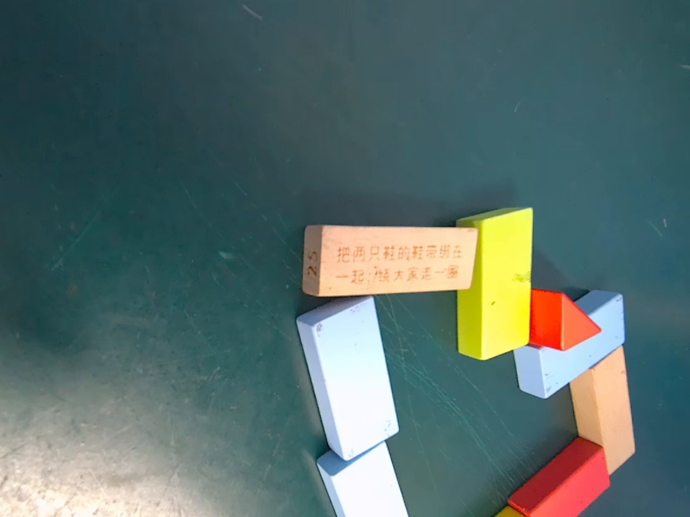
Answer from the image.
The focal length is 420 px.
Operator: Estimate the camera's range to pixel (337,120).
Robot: about 16.8cm
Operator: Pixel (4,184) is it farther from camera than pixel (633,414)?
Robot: no
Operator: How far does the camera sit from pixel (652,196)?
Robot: about 27.5cm
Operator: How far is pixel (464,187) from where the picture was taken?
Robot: about 20.5cm
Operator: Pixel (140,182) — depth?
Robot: about 13.1cm
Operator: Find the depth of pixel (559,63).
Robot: about 22.4cm
